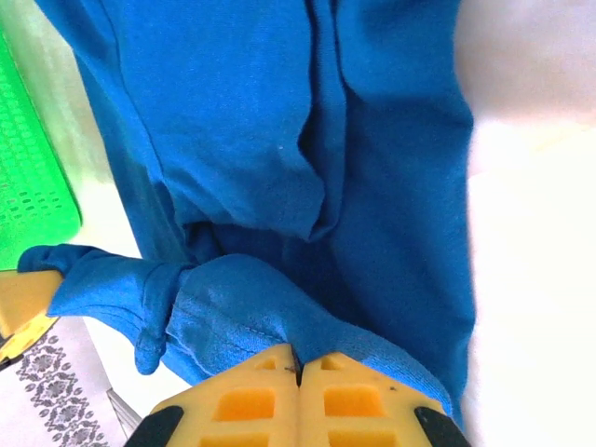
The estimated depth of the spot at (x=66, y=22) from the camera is 19.4 cm.
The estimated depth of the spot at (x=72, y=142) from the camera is 33.3 cm.
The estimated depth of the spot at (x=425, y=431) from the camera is 5.6 cm.
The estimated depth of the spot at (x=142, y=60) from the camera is 16.9 cm.
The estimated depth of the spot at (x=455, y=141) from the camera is 11.3 cm.
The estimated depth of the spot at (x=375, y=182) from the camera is 13.6 cm.
